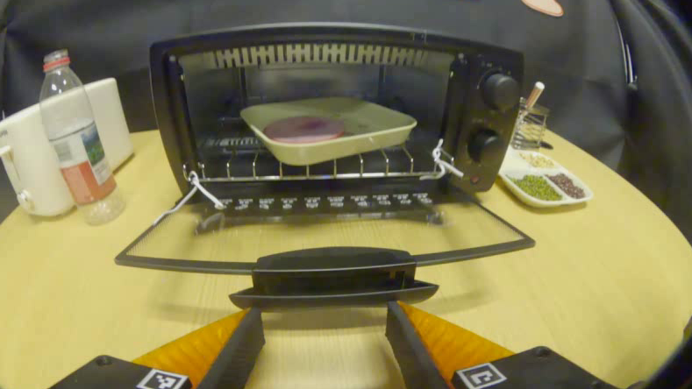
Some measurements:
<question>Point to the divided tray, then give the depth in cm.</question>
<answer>(543, 185), 32.6 cm</answer>
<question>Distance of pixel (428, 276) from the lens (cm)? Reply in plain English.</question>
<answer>I'd say 22.1 cm.</answer>
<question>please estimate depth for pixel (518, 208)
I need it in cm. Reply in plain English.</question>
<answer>30.7 cm.</answer>
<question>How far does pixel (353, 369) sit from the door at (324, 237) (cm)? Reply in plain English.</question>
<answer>Around 14.2 cm.</answer>
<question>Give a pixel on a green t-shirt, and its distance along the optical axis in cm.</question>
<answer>I can't tell, because I don't see any green t-shirt.</answer>
